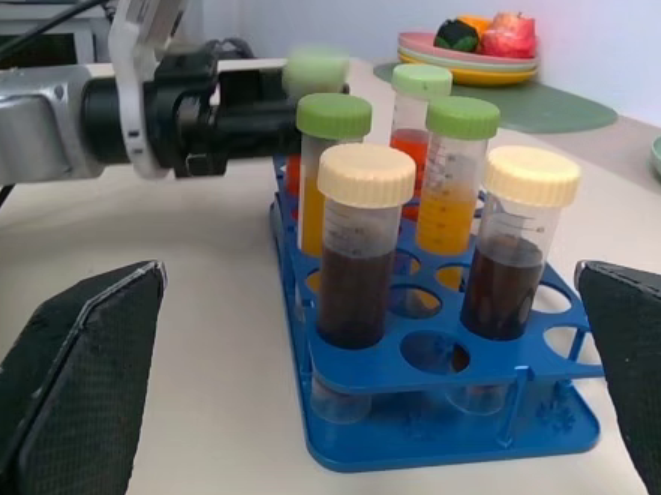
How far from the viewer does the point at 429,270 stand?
0.29m

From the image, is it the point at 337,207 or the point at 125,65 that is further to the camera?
the point at 125,65

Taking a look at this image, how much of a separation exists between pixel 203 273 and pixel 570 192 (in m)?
0.21

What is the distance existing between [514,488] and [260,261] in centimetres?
19.6

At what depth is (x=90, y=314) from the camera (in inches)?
2.86

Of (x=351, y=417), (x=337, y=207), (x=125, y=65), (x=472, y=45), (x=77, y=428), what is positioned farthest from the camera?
(x=472, y=45)

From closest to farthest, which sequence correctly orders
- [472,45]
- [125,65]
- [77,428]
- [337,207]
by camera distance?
1. [77,428]
2. [337,207]
3. [125,65]
4. [472,45]

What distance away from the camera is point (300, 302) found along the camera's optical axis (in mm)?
267

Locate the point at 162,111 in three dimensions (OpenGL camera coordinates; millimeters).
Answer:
(-86, 70, -304)

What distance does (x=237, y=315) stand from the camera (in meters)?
0.32

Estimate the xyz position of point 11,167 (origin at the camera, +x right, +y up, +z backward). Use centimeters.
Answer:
(-16.9, 4.2, -31.0)

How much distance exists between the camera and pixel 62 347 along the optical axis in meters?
0.07

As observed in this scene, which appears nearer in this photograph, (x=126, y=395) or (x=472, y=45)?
(x=126, y=395)

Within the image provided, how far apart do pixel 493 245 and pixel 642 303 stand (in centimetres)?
14.9

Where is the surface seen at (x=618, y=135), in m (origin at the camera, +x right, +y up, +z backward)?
(0.316, 0.122, -0.654)

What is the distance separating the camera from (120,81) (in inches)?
11.72

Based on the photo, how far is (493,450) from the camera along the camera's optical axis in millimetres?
242

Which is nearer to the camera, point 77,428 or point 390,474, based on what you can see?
point 77,428

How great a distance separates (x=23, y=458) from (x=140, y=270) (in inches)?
1.42

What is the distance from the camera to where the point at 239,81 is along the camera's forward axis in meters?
0.33

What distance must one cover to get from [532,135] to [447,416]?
18.09 inches

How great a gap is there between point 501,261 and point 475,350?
0.122 feet

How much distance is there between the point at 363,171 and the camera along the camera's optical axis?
0.20m
